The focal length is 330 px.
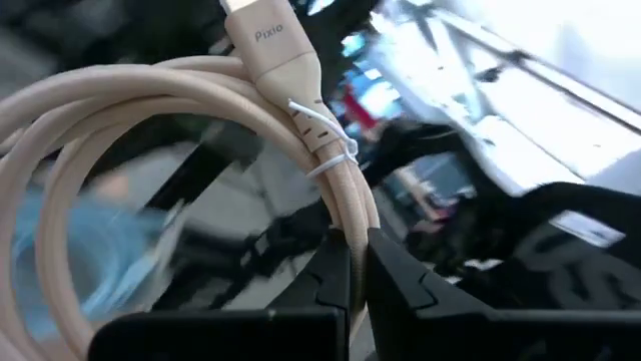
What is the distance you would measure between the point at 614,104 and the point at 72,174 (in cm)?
404.7

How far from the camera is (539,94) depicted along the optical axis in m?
3.429

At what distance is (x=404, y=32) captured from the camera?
4.064m

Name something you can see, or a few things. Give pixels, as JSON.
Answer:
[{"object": "white tie", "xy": [351, 147]}, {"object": "coiled beige USB cable", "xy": [150, 110]}]

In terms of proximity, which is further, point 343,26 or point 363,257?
point 343,26

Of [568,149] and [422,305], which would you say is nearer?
[422,305]

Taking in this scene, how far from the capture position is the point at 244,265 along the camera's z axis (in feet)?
1.986

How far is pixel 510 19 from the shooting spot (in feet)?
11.259

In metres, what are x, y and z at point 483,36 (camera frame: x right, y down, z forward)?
(1.809, -1.655, 3.629)

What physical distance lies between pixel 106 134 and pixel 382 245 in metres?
0.102

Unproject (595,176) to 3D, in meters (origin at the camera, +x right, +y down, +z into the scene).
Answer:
(2.700, -0.063, 3.177)

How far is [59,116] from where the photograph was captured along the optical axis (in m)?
0.099

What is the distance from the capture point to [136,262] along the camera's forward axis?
38.2 cm

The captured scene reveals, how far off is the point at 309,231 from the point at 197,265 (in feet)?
0.670

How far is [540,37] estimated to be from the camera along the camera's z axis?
3.277 metres

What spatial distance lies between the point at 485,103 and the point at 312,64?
429.0cm

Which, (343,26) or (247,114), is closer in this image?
(247,114)

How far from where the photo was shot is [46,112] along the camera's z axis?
0.097 metres
